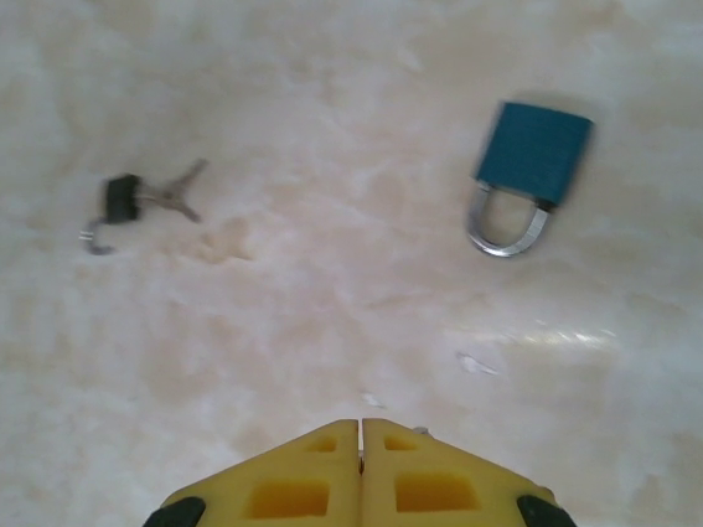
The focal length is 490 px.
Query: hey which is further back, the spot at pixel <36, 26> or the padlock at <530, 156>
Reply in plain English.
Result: The spot at pixel <36, 26> is deeper.
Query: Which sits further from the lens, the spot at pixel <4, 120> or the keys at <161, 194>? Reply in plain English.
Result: The spot at pixel <4, 120>, by depth.
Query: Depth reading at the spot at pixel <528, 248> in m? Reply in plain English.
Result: 0.200 meters from the camera.
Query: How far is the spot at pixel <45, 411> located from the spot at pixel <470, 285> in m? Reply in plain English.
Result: Roughly 0.339 meters.
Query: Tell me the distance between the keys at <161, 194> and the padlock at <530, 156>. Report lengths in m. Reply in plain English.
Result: I'd say 0.238 meters.
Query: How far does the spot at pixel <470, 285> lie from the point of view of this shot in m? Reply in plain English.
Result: The depth is 0.213 meters.
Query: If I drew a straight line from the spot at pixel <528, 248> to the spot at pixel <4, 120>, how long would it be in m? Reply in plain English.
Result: Looks like 0.493 meters.
